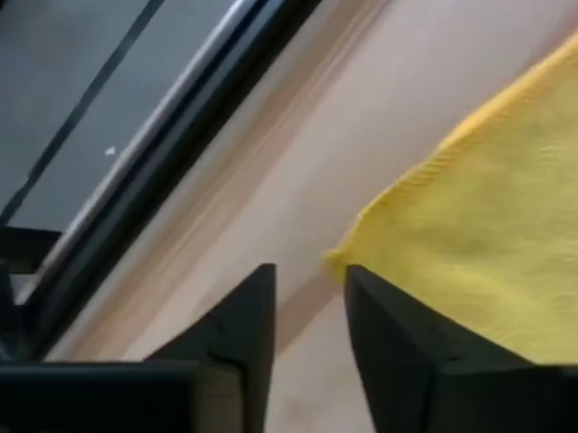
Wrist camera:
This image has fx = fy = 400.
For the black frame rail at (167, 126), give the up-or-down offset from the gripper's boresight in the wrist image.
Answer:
Nudge it 3.1 centimetres up.
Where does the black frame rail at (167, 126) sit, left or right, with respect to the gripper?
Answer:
My answer: left.
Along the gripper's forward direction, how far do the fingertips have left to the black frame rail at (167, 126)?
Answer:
Something like 9.5 centimetres.
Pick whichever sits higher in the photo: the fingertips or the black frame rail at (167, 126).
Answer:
The black frame rail at (167, 126) is higher in the photo.
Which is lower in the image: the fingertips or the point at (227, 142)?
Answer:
The fingertips are lower in the image.
